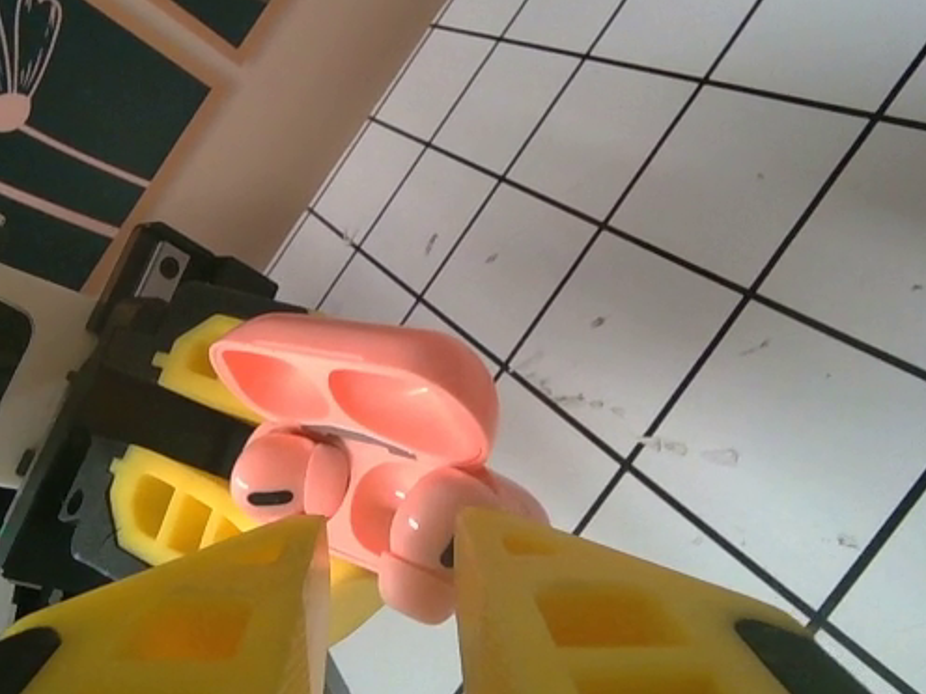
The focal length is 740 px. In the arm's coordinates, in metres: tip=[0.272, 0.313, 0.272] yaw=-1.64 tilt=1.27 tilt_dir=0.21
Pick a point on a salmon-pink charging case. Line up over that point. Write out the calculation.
Salmon-pink charging case: at (376, 435)
Where the gripper would land: (433, 565)
Gap right in the picture ≈ -0.013 m
Gap up in the picture ≈ 0.024 m
Picture right, in the arm's axes = (cos(yaw), sin(yaw)) = (cos(-1.64), sin(-1.64)) = (-0.069, -0.998)
Picture up, in the arm's axes = (-sin(yaw), cos(yaw)) = (0.998, -0.069)
Move = gap right × picture right + gap up × picture up = -0.013 × (-0.069, -0.998) + 0.024 × (0.998, -0.069) = (0.025, 0.011) m
Goal = tip + move = (0.272, 0.313) + (0.025, 0.011) = (0.297, 0.324) m
Length of the move = √(0.025² + 0.011²) = 0.027 m
Already lined up (within 0.02 m)? 0.027 ≥ 0.02, so no
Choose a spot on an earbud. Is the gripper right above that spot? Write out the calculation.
Earbud: at (288, 474)
Where the gripper would land: (433, 565)
Gap right in the picture ≈ -0.031 m
Gap up in the picture ≈ 0.022 m
Picture right, in the arm's axes = (cos(yaw), sin(yaw)) = (cos(-1.64), sin(-1.64)) = (-0.069, -0.998)
Picture up, in the arm's axes = (-sin(yaw), cos(yaw)) = (0.998, -0.069)
Move = gap right × picture right + gap up × picture up = -0.031 × (-0.069, -0.998) + 0.022 × (0.998, -0.069) = (0.024, 0.029) m
Goal = tip + move = (0.272, 0.313) + (0.024, 0.029) = (0.296, 0.342) m
Length of the move = √(0.024² + 0.029²) = 0.038 m
Lined up (within 0.02 m)? 0.038 ≥ 0.02, so no
